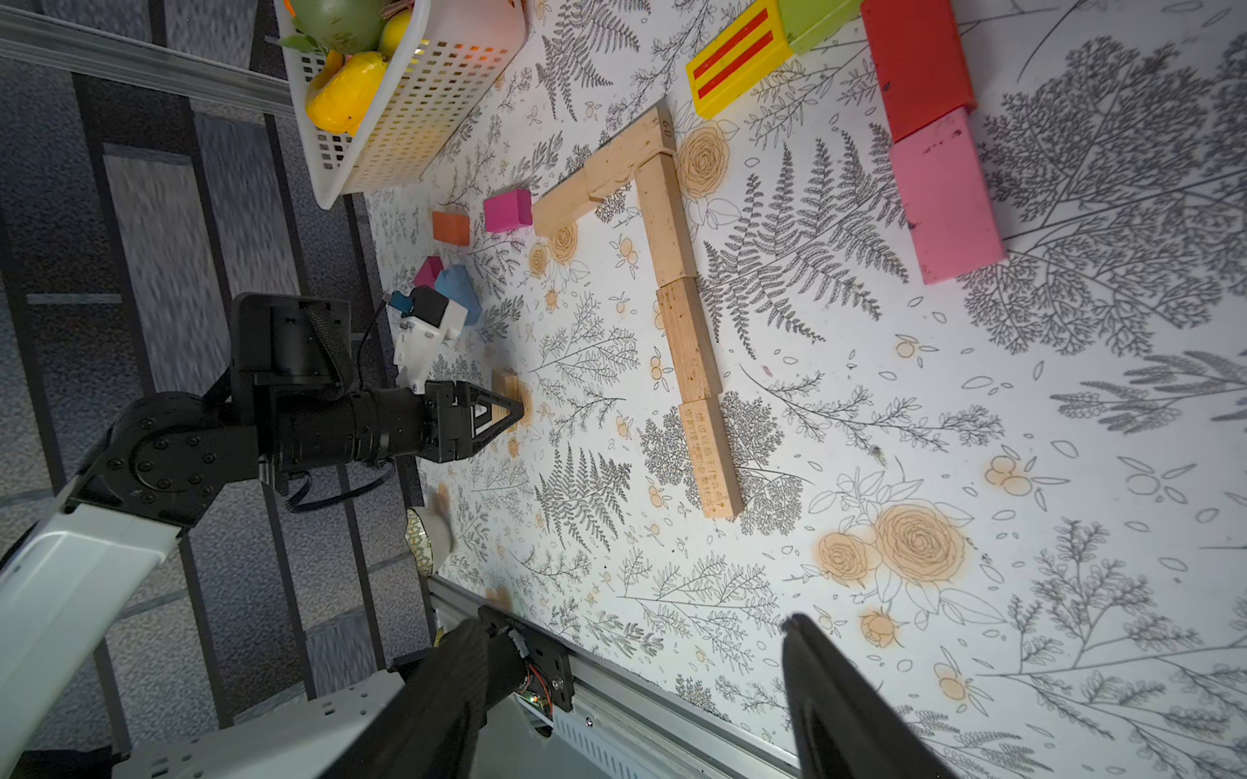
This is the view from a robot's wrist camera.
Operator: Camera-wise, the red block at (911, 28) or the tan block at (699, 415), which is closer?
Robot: The red block is the nearer one.
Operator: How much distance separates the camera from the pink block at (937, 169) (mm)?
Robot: The pink block at (937, 169) sits about 185 millimeters away.
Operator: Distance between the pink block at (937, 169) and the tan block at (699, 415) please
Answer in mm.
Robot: Approximately 169 millimeters.
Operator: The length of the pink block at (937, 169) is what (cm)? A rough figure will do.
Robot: I'd guess 6 centimeters.
